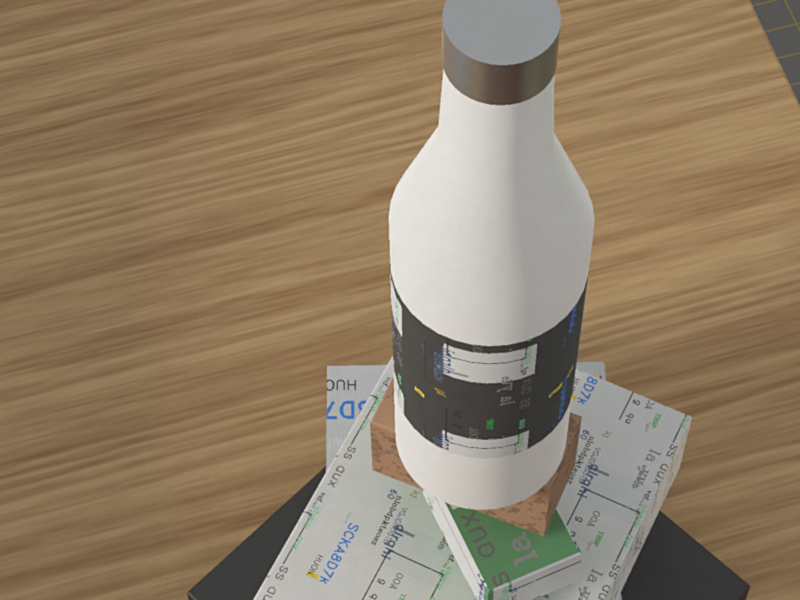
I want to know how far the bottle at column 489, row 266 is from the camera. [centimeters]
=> 56.4
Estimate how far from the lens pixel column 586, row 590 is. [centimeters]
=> 74.8
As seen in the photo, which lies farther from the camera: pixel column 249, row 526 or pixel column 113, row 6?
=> pixel column 113, row 6
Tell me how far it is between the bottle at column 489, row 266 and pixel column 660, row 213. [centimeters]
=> 41.4
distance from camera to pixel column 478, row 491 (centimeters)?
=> 68.0
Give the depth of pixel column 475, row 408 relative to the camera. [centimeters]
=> 62.8
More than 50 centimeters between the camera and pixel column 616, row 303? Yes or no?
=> Yes
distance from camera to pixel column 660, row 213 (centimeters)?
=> 96.5
